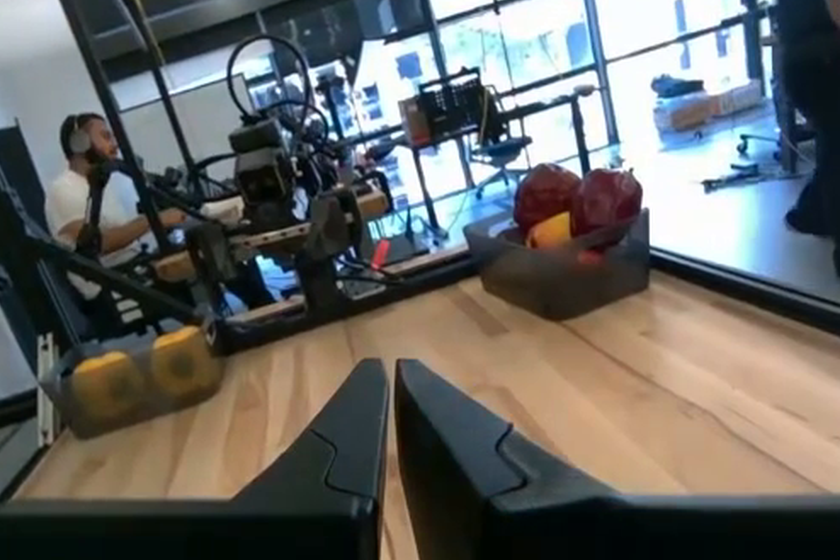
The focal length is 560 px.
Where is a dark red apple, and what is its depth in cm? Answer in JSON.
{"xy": [548, 186], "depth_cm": 60.7}
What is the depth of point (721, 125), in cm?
370.9
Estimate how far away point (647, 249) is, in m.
0.569
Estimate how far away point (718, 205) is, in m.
3.199
